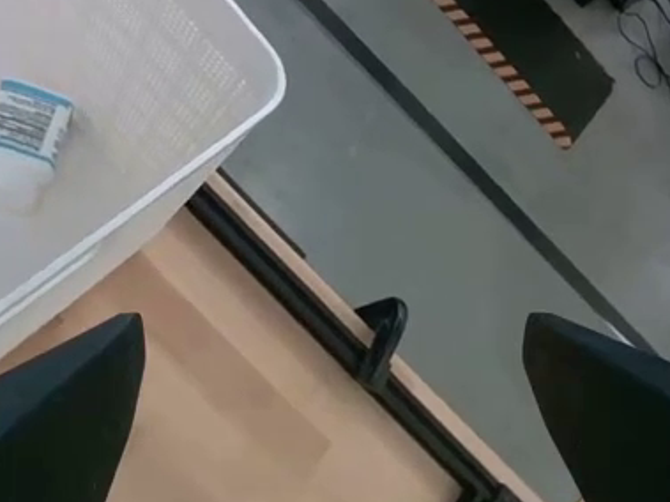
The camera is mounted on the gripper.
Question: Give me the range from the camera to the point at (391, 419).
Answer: 48.2 centimeters

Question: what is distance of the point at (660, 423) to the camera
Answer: 7.7 centimeters

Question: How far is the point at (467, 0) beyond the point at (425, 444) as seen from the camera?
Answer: 152.6 centimeters

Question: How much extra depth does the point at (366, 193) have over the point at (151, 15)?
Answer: 129.6 centimeters

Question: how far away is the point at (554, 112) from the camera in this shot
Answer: 202.8 centimeters

